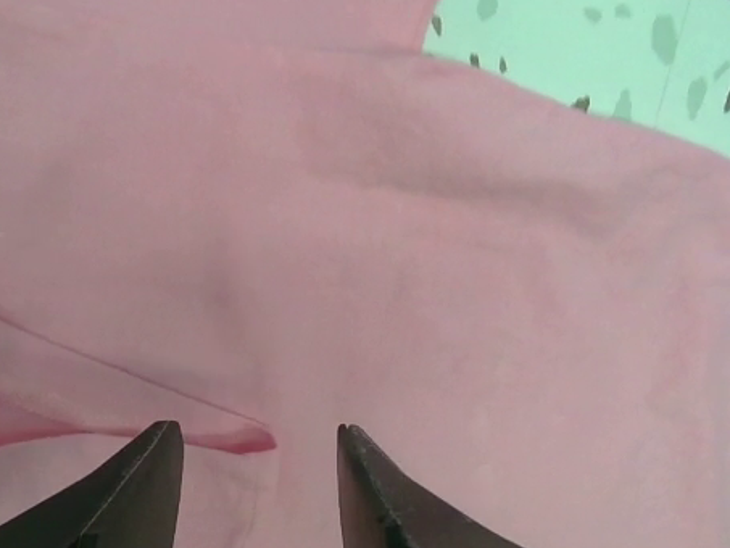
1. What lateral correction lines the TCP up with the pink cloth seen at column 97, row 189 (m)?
left: 0.050
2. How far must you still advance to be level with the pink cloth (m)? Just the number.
0.077
